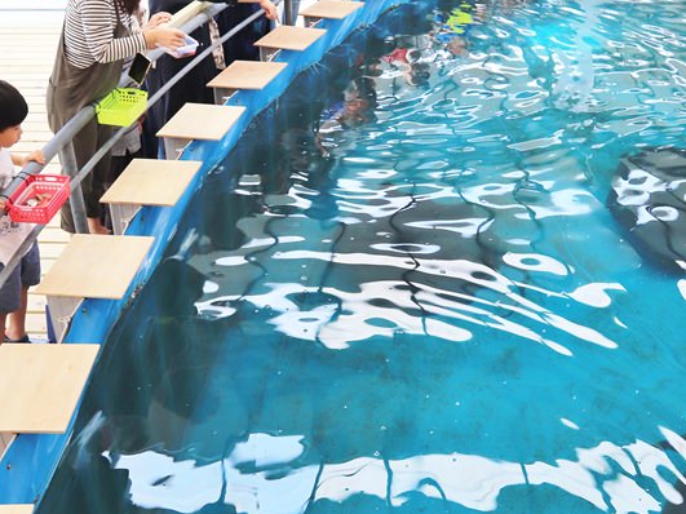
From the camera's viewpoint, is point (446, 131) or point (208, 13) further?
point (446, 131)

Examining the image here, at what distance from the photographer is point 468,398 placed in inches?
156

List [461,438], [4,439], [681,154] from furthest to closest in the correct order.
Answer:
1. [681,154]
2. [461,438]
3. [4,439]

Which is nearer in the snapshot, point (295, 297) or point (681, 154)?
point (295, 297)

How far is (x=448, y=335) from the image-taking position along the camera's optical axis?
437 cm

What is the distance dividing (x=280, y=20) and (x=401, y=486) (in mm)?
5150

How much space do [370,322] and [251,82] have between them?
234 cm

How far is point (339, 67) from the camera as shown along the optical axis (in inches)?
306

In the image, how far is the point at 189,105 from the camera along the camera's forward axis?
5380mm

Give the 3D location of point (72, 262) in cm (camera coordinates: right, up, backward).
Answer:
(-128, -3, -381)

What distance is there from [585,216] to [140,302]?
3070mm

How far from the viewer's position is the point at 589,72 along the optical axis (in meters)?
7.70

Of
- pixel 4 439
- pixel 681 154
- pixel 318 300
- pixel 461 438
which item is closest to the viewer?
pixel 4 439

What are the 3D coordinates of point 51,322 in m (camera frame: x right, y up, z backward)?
(-1.38, -0.31, -3.80)

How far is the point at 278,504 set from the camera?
3.41 metres

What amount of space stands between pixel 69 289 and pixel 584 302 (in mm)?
2880

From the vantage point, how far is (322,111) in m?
6.90

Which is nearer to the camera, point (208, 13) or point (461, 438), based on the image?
point (461, 438)

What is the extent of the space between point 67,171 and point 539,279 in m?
2.79

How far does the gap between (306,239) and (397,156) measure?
139cm

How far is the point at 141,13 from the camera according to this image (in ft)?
14.7

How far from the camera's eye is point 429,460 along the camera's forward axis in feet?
11.9

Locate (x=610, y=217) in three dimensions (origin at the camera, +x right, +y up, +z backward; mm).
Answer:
(1897, 279, -5418)
